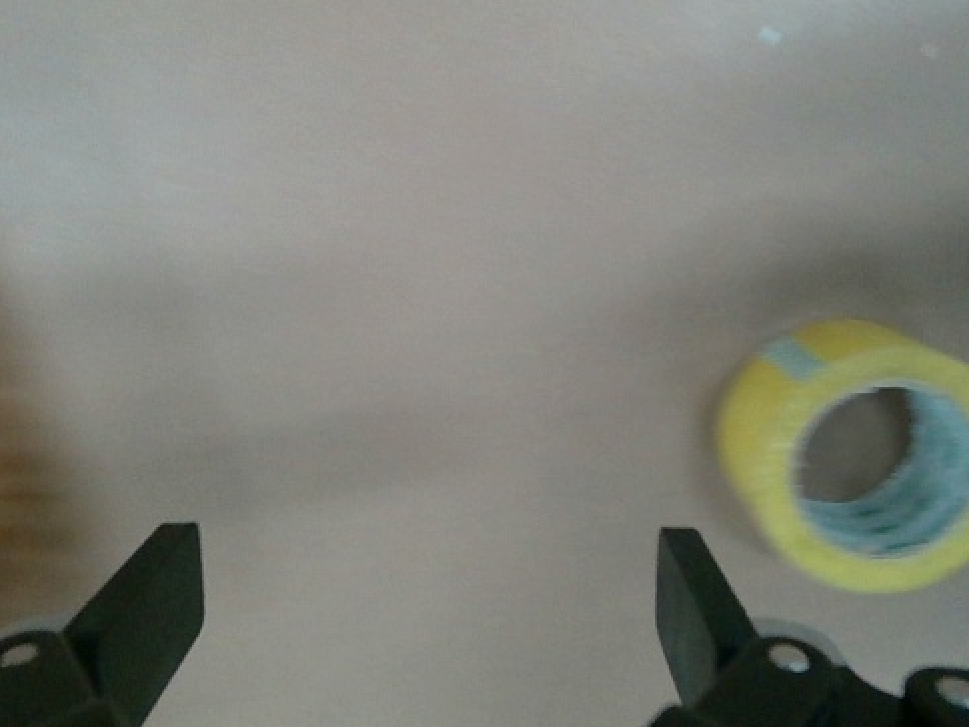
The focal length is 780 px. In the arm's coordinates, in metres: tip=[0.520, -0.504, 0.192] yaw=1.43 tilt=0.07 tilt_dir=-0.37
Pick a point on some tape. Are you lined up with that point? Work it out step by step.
Tape: at (896, 540)
Spot straight below the gripper: (462, 349)
Offset right in the picture: about 0.185 m
Offset up in the picture: about -0.078 m
Picture right, in the arm's axes = (cos(yaw), sin(yaw)) = (cos(1.43), sin(1.43)) = (0.140, 0.990)
Picture up, in the arm's axes = (-sin(yaw), cos(yaw)) = (-0.990, 0.140)
Move = offset right * picture right + offset up * picture up = 0.185 * (0.140, 0.990) + (-0.078) * (-0.990, 0.140) = (0.103, 0.172) m
Target = tip + move = (0.520, -0.504) + (0.103, 0.172) = (0.623, -0.332) m
Length of the move = sqrt(0.103^2 + 0.172^2) = 0.200 m
Lined up (within 0.02 m)? 0.200 >= 0.02, so no
